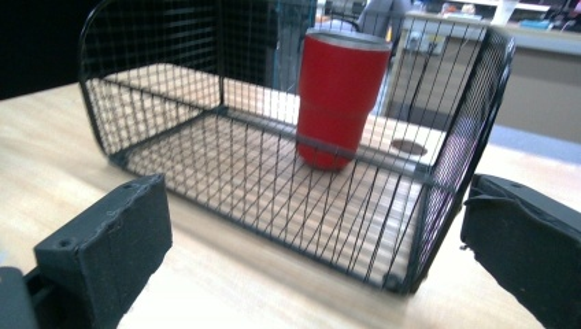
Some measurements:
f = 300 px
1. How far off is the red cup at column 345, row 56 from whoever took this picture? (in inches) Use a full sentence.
From where the picture was taken, the red cup at column 345, row 56 is about 10.3 inches away.
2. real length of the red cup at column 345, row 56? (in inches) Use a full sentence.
Physically, the red cup at column 345, row 56 is about 5.9 inches in length.
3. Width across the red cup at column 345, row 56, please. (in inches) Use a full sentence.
The span of the red cup at column 345, row 56 from edge to edge is 2.8 inches.
